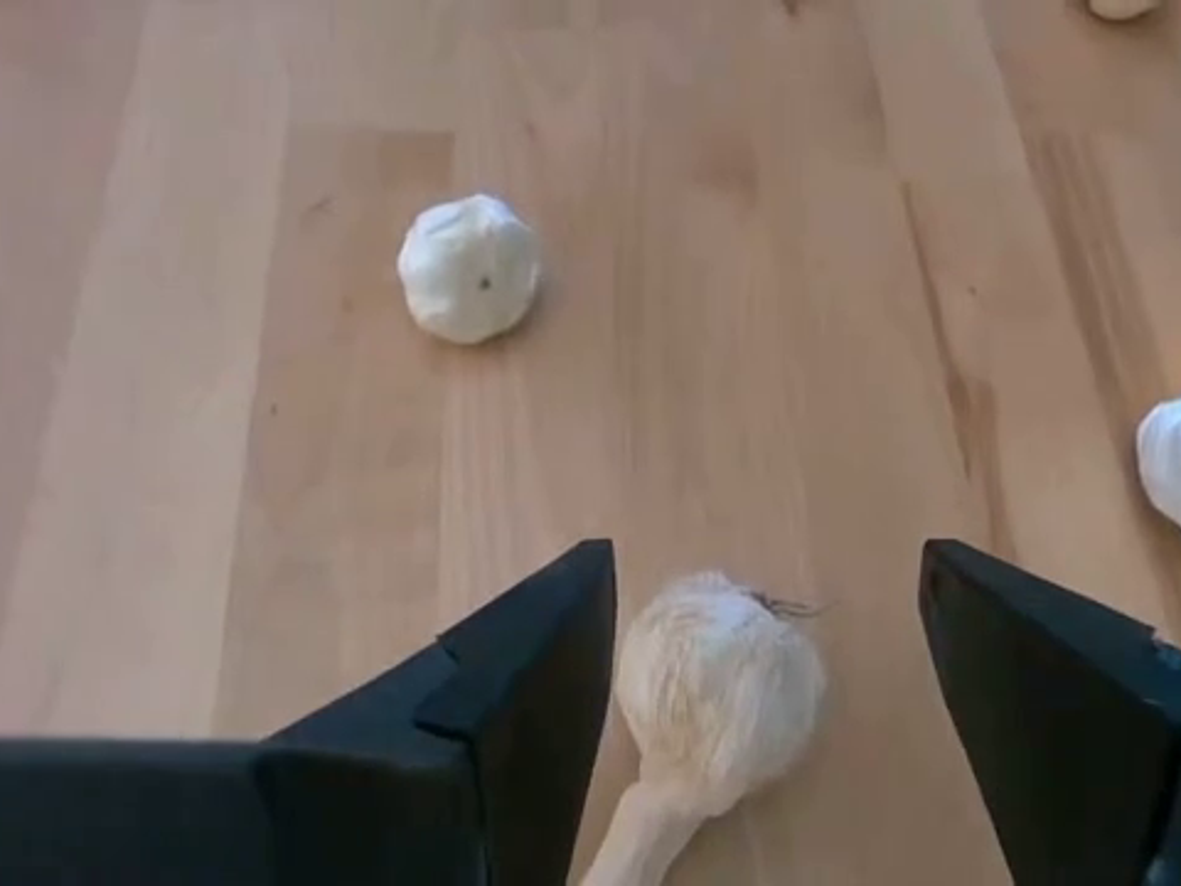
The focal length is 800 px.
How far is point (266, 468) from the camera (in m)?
0.194
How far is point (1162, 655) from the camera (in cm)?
7.2
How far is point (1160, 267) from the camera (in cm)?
25.4
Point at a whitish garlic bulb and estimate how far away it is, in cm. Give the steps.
Pixel: (717, 697)
Endpoints: (625, 724), (802, 756)
Apparent size = sqrt((802 - 625)^2 + (756 - 724)^2) = 180 px
Physical size ≈ 3.5 cm
Distance = focal length * physical size / apparent size = 800 * 3.5 / 180 = 15.6 cm
